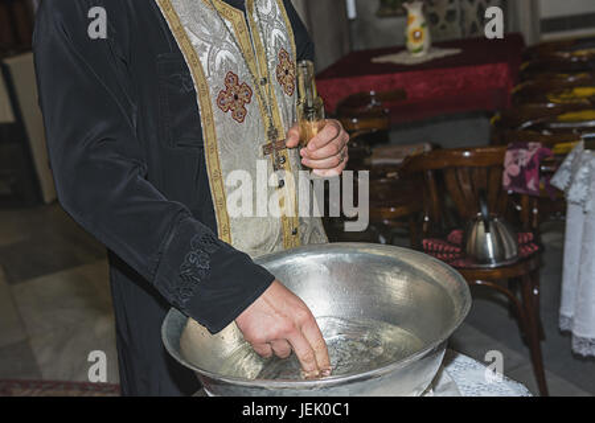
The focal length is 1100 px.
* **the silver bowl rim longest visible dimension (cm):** 46
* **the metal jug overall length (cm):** 25
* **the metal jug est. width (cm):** 18
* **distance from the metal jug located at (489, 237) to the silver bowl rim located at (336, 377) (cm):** 222
